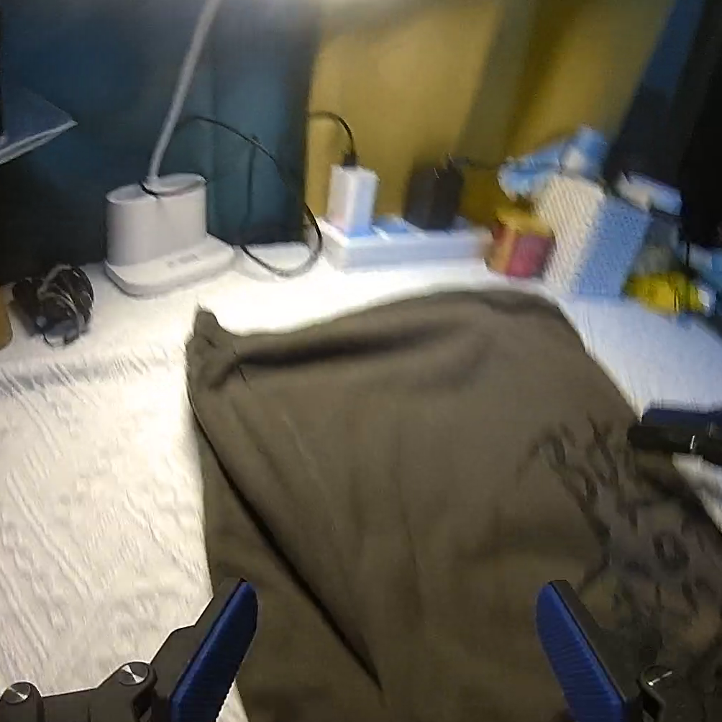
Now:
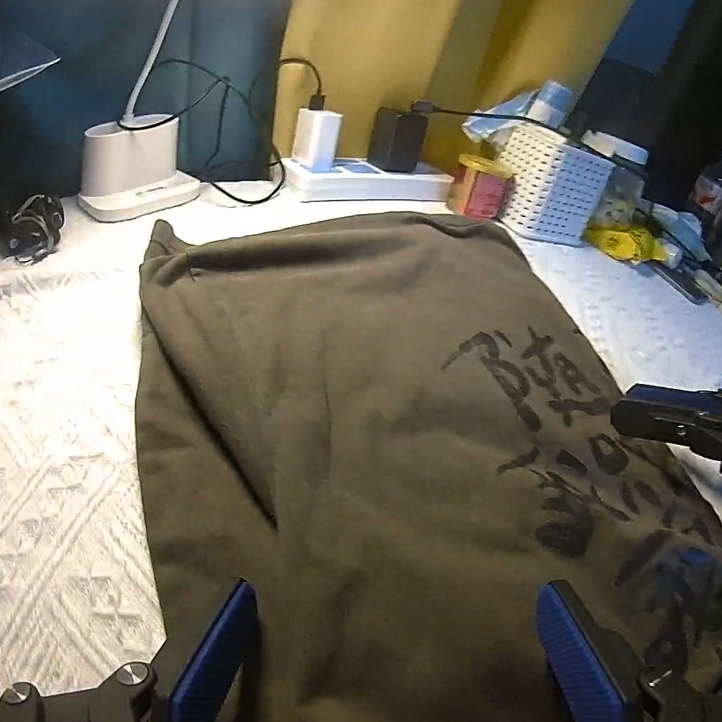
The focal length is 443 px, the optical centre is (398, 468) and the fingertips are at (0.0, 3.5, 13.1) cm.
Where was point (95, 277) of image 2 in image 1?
[135, 370]
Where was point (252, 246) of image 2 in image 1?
[304, 342]
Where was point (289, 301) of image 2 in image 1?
[351, 408]
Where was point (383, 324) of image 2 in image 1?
[449, 429]
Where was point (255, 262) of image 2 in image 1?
[308, 357]
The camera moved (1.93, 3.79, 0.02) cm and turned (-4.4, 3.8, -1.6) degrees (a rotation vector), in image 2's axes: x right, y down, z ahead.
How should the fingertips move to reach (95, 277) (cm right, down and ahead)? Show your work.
Match in image 1: (135, 370)
Lens distortion: too large to triangulate
Estimated depth ≈ 21.0 cm
Right of the camera ≈ -19.0 cm
Down from the camera ≈ -12.0 cm
Offset = (right, down, depth) - fingertips = (-19.0, -12.0, 21.0) - (0.0, 3.5, 13.1) = (-19.0, -15.5, 7.9) cm
Between the fingers? no
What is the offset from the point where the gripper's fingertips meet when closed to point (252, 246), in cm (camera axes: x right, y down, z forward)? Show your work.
Match in image 1: (304, 342)
Lens distortion: too large to triangulate
Estimated depth ≈ 22.1 cm
Right of the camera ≈ -8.4 cm
Down from the camera ≈ -12.8 cm
Offset = (right, down, depth) - fingertips = (-8.4, -12.8, 22.1) - (0.0, 3.5, 13.1) = (-8.4, -16.3, 9.0) cm
Between the fingers? no
